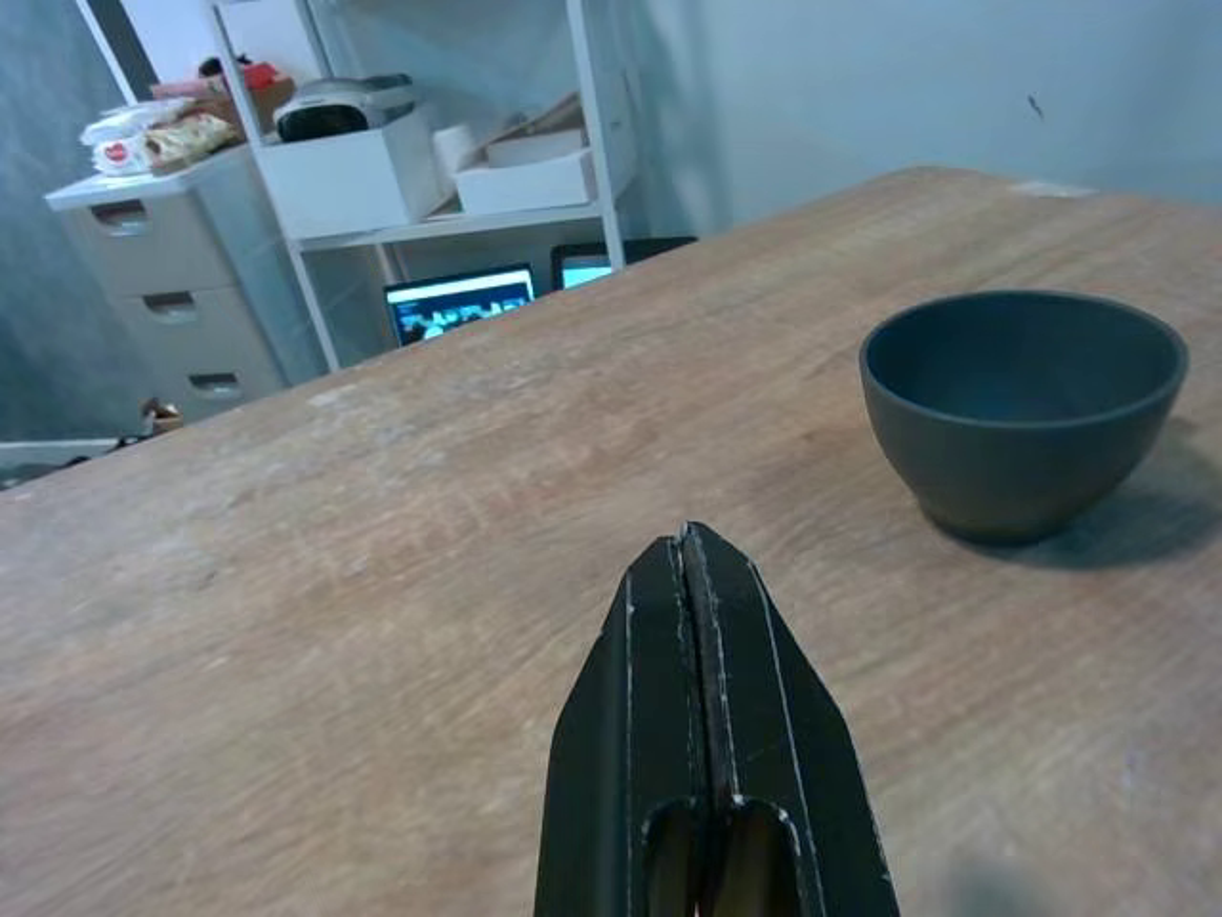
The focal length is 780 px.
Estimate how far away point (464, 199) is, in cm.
109.2
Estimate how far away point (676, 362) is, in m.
0.432
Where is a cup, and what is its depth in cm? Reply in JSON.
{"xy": [1024, 404], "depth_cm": 28.9}
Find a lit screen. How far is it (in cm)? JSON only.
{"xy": [459, 300], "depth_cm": 138.0}
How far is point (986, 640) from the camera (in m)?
0.234
